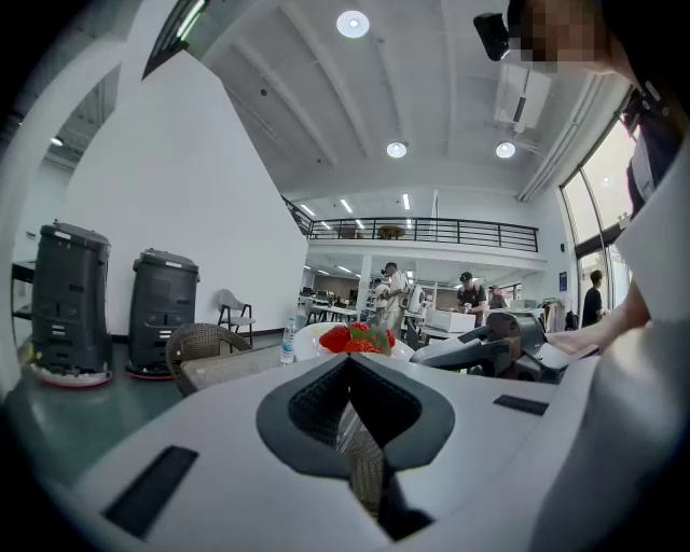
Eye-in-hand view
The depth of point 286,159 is 5.29 m.
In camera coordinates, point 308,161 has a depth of 5.35 m.
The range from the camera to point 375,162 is 4.98 m.
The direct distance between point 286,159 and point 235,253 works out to 5.34 m.
